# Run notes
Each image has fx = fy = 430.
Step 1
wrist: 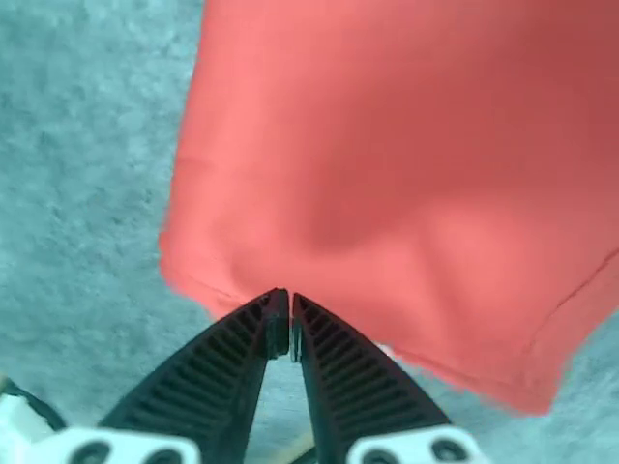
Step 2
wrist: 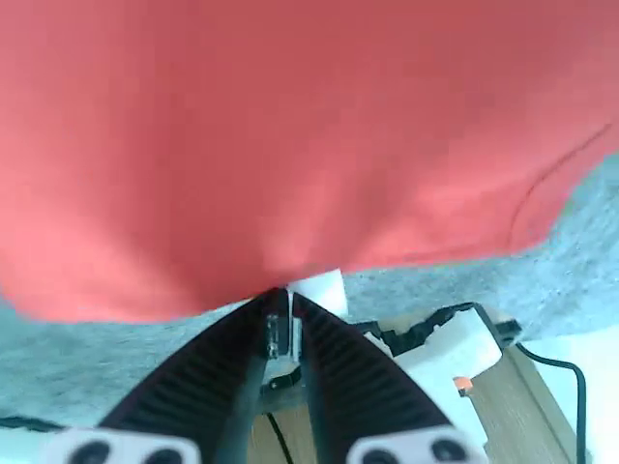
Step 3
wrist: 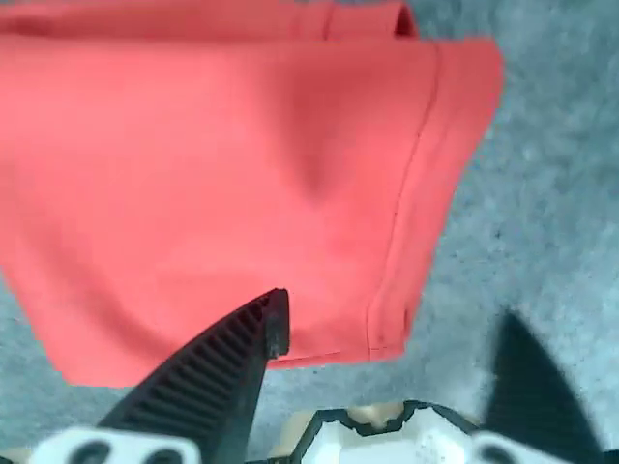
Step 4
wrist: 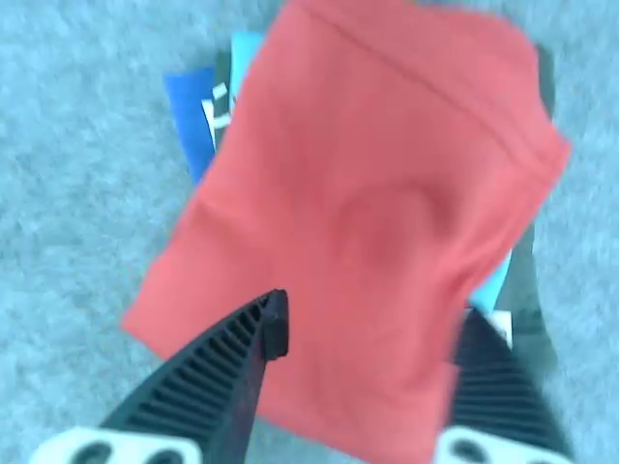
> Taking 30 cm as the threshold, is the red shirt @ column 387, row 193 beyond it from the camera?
No
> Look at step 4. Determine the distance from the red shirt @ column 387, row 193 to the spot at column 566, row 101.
16.3 cm
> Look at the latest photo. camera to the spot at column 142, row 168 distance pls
24.4 cm
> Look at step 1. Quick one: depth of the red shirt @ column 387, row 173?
16.4 cm
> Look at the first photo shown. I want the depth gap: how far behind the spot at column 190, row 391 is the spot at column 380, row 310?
10.4 cm
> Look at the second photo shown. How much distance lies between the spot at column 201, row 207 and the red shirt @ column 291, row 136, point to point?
3.3 cm
